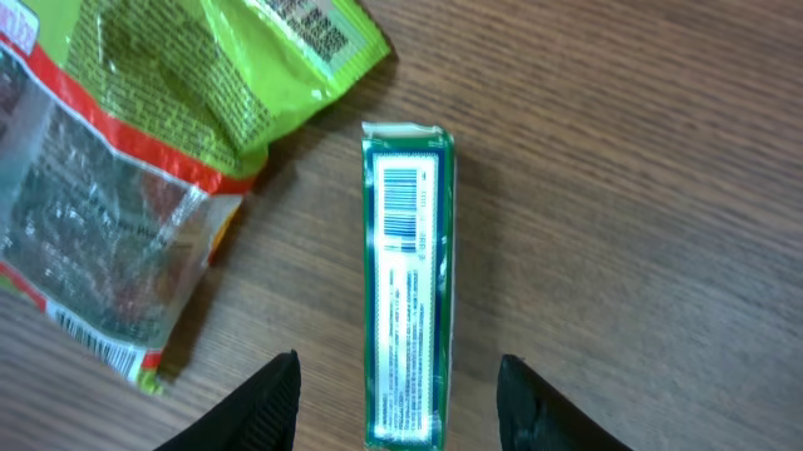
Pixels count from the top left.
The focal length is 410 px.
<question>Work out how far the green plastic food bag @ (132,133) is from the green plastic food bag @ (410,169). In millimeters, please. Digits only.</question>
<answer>83</answer>
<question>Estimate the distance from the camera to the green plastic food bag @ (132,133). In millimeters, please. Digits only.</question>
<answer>118</answer>
